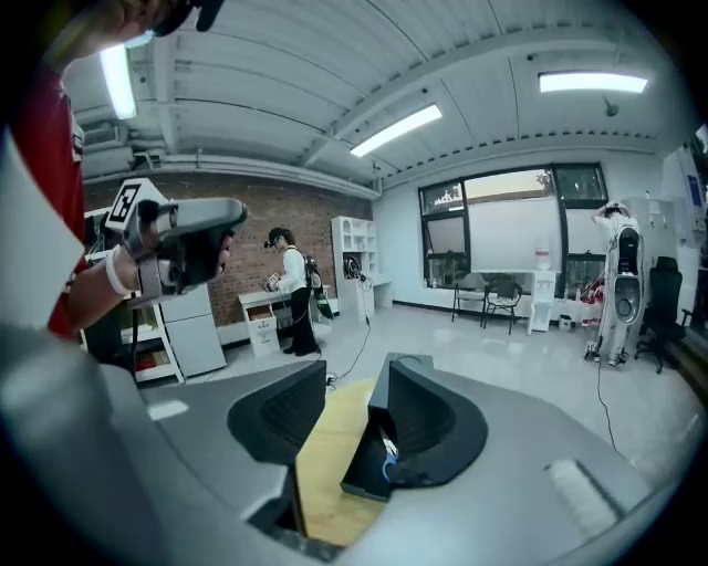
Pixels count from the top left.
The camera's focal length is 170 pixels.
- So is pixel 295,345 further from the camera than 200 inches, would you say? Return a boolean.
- false
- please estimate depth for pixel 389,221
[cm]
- 354.3 centimeters
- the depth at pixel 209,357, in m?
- 1.393 meters
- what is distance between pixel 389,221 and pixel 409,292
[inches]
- 63.5 inches
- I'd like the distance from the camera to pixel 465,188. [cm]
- 251.6 centimeters
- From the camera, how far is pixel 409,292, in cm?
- 346.0 centimeters
